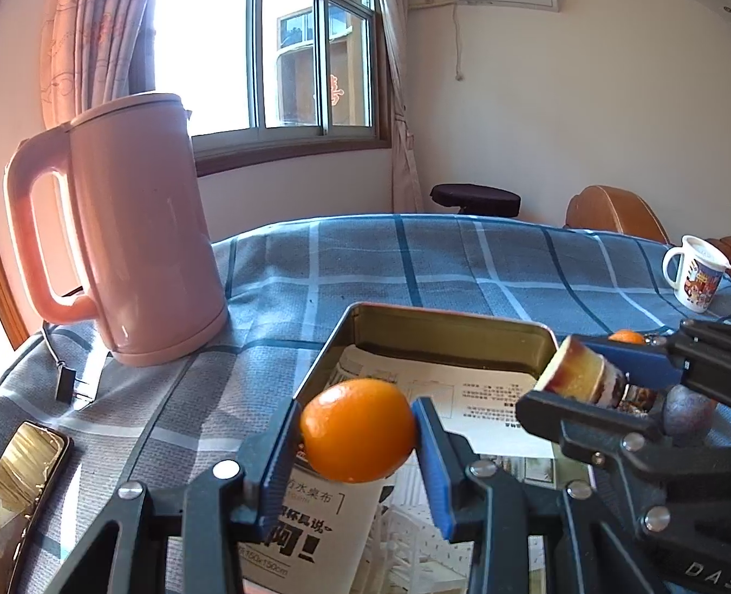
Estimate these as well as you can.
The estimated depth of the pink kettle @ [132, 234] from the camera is 0.21 m.
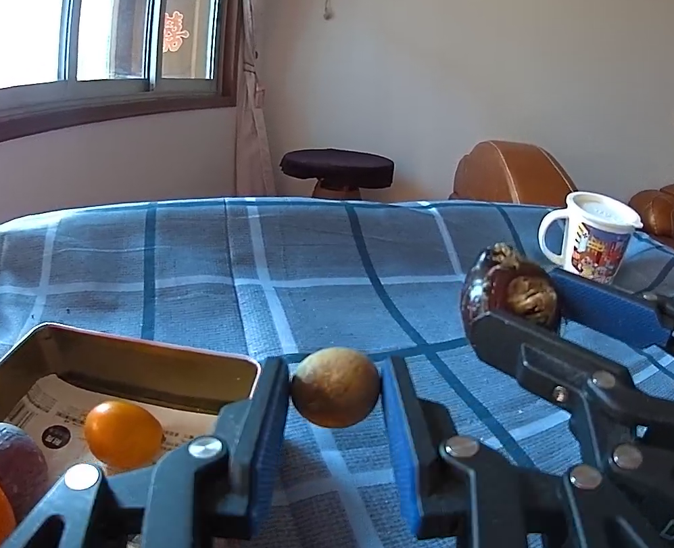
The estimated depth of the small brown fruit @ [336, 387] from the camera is 0.11 m.
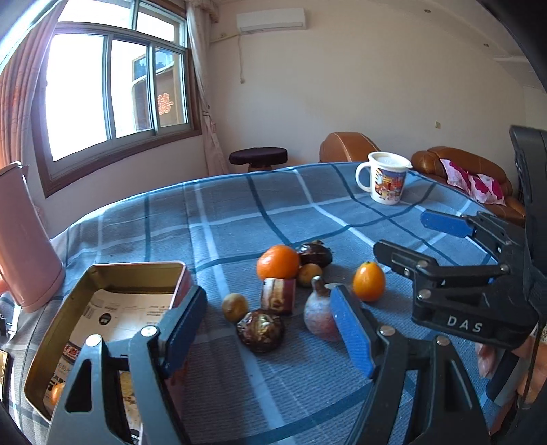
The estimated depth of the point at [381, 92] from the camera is 1.74 m.
